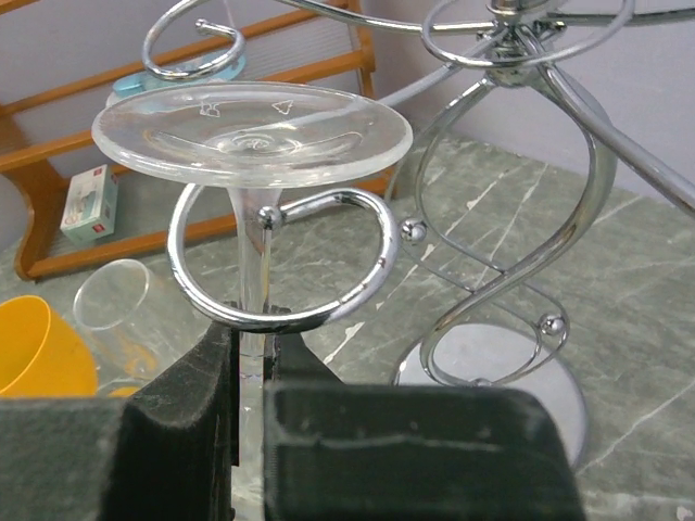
Could you tell me the width of the small box? Measure in cm. Round it. -> 7 cm.
What's the z-distance of the small box from the camera? Measure in cm. Round it. -> 60 cm.
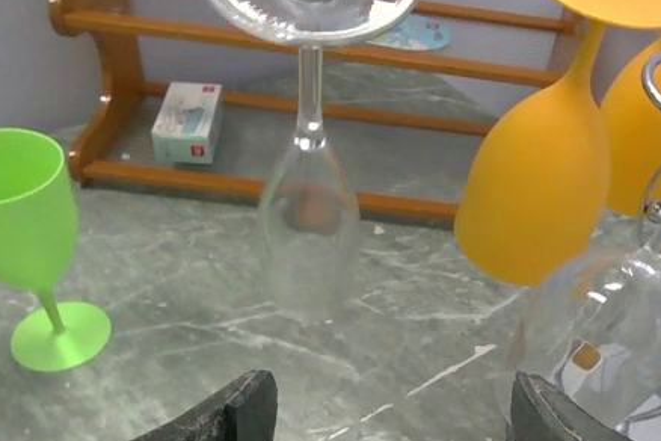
What's the z-distance of the stem at pixel (46, 295) from the camera? Measure in cm. Round it. -> 48 cm.
